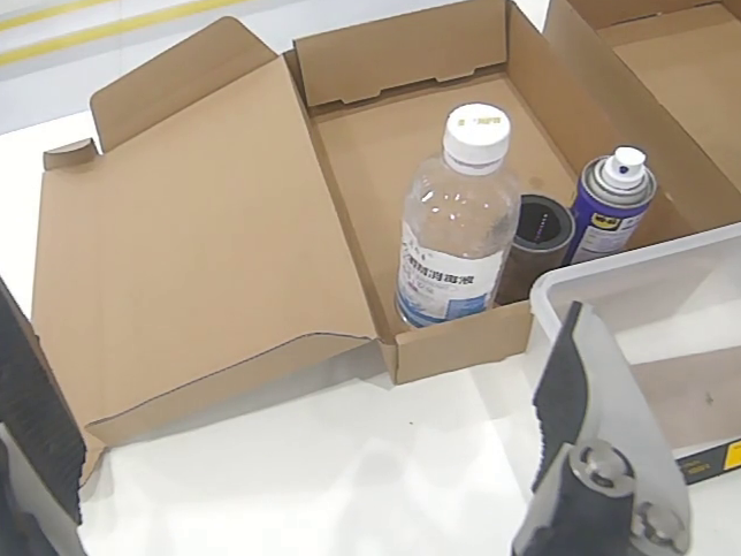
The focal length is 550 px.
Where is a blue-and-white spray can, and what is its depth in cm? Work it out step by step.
Location: (613, 195)
Edge pixels: (575, 198), (640, 216)
Apparent span = sqrt((640 - 575)^2 + (216 - 198)^2) = 67 px
Physical span ≈ 3.9 cm
Distance from the camera = focal length * physical span / apparent span = 550 * 3.9 / 67 = 32.0 cm
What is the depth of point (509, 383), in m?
0.38
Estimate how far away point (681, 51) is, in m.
0.53
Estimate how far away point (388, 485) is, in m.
0.35
